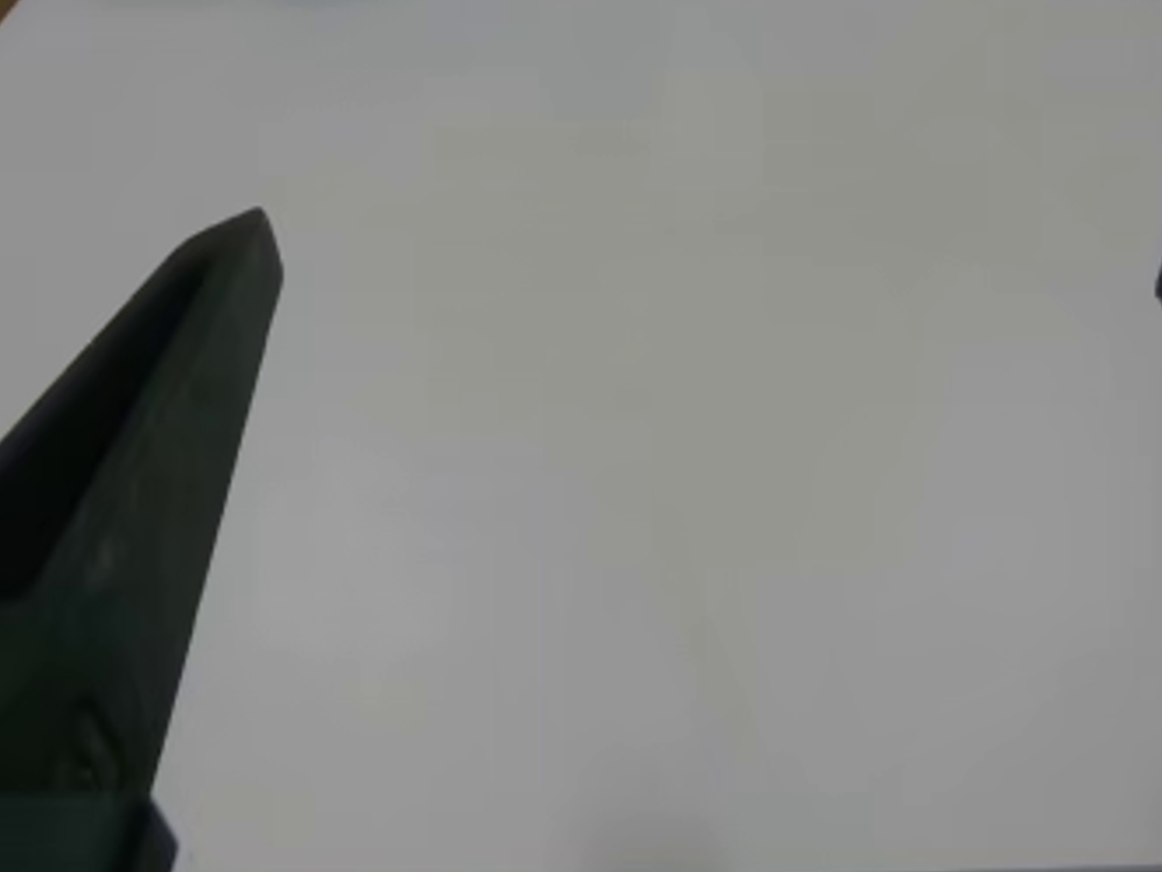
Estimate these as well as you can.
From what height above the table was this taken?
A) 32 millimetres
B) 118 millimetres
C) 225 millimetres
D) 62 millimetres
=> C) 225 millimetres
